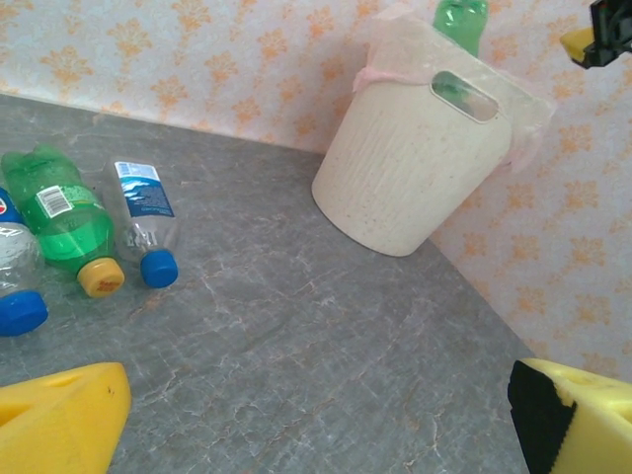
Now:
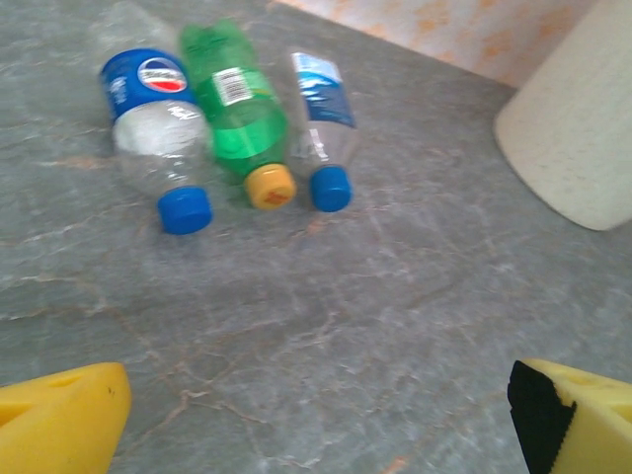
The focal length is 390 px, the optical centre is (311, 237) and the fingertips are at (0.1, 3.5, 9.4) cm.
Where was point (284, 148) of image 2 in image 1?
[112, 243]
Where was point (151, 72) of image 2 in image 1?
out of view
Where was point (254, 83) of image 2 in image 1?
[74, 196]
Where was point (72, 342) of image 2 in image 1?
out of view
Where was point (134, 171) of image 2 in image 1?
out of view
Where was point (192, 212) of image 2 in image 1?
[25, 313]
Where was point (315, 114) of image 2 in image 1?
[137, 210]
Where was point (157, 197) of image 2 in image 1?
out of view
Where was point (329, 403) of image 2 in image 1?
[176, 445]
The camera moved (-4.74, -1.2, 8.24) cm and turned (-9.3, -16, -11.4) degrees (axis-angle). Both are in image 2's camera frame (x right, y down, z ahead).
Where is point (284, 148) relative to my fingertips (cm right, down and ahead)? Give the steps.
Match in image 1: (112, 243)
Lens distortion: small
Without the rotation = (112, 243) rotated by (9.3, 16, 11.4) degrees = (241, 155)
Parallax in x = 241 - 284 = -43 px
Pixels from centre = 241 - 311 = -70 px
Depth = (focal length × move right - pixels from centre × move ahead) / parallax = (390 × (-4.74) - (-70) × 8.24) / (-43) = (-1848.6 - (-576.8)) / (-43) = -1271.8 / (-43) = 29.6 cm
Right of the camera = (x - centre x) × depth / focal length = (284 - 311) × 29.6 / 390 = -2.0 cm
Down from the camera = (y - centre y) × depth / focal length = (148 - 237) × 29.6 / 390 = -6.8 cm
From the fingertips = (right, down, depth) - fingertips = (-2.0, -6.8, 29.6) - (0.1, 3.5, 9.4) = (-2.1, -10.3, 20.2) cm
Would closing now pinch that exact spot? no
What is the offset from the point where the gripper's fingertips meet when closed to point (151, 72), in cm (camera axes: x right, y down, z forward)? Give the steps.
Match in image 1: out of view, so can't triangulate
Estimated depth ≈ 23.5 cm
Right of the camera ≈ -9.7 cm
Down from the camera ≈ -10.1 cm
From the fingertips = (right, down, depth) - fingertips = (-9.7, -10.1, 23.5) - (0.1, 3.5, 9.4) = (-9.8, -13.6, 14.1) cm
Would closing now pinch that exact spot? no
